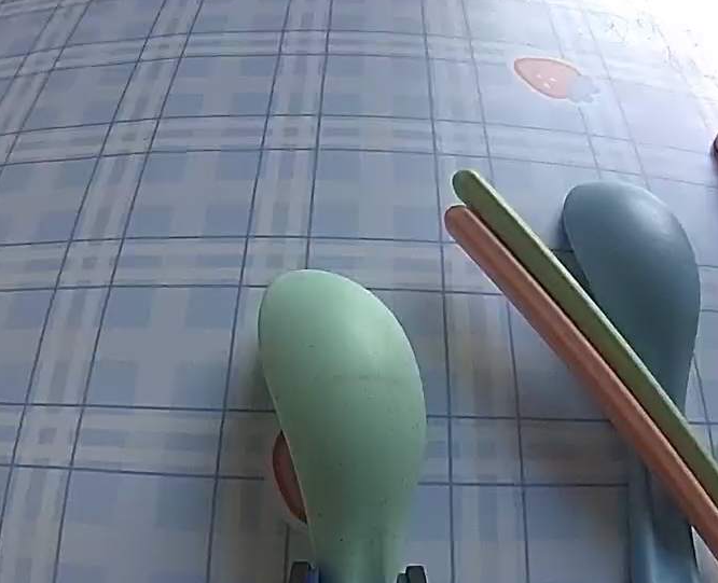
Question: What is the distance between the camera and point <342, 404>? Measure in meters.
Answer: It's roughly 0.121 m from the lens.

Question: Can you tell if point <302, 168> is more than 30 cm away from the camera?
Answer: No.

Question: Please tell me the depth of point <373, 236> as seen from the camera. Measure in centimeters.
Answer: I'd estimate 17.6 cm.

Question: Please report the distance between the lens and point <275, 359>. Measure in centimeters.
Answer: I'd estimate 13.3 cm.

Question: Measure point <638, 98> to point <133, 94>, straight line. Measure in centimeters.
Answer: It's about 17.5 cm.

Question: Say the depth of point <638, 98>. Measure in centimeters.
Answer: Roughly 21.9 cm from the viewpoint.

